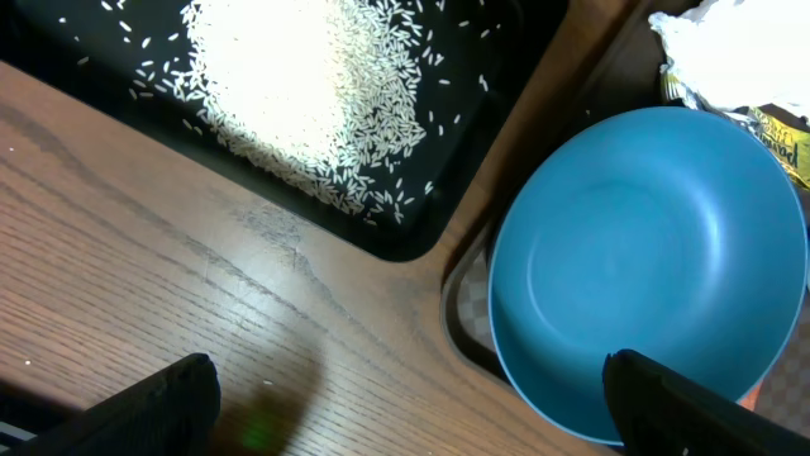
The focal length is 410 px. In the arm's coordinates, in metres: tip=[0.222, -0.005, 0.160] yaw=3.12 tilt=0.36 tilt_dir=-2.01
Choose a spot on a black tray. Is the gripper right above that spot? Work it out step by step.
Black tray: at (41, 50)
Where the gripper would land: (368, 254)
Error right in the image: about -0.175 m
Error up in the image: about 0.113 m
Image right, in the arm's axes = (cos(yaw), sin(yaw)) = (cos(3.12), sin(3.12)) = (-1.000, 0.022)
Image up, in the arm's axes = (-sin(yaw), cos(yaw)) = (-0.022, -1.000)
Move = error right * image right + error up * image up = -0.175 * (-1.000, 0.022) + 0.113 * (-0.022, -1.000) = (0.173, -0.117) m
Goal = tip + move = (0.222, -0.005) + (0.173, -0.117) = (0.395, -0.122) m
Distance to move = sqrt(0.173^2 + (-0.117)^2) = 0.209 m
Lined up (within 0.02 m)? 0.209 >= 0.02, so no
